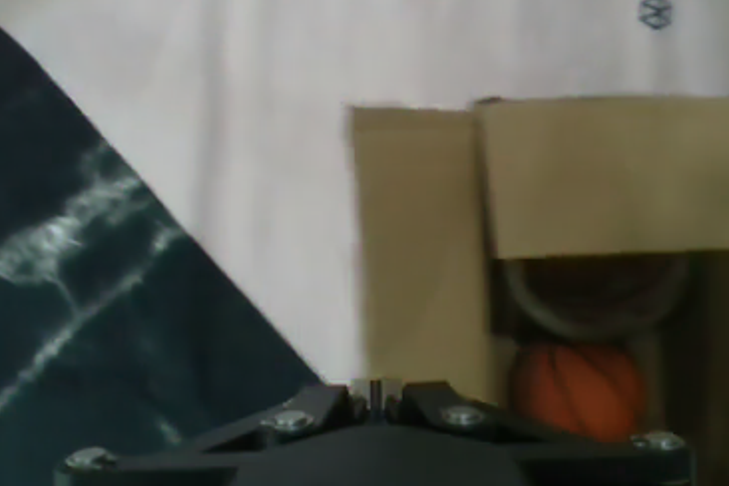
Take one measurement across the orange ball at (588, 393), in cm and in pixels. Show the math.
Physical span: about 5.9 cm
Endpoints: (512, 393), (644, 393)
Span in pixels = 644 - 512 = 132 px
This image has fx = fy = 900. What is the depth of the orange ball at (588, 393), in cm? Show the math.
Depth = focal length * physical span / span in pixels = 900 * 5.9 / 132 = 40.2 cm
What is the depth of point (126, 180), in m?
0.457
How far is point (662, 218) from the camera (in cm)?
30.0
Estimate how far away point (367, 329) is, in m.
0.279
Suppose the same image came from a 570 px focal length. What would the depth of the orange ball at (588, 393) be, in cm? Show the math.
Depth = focal length * physical span / span in pixels = 570 * 5.9 / 132 = 25.5 cm
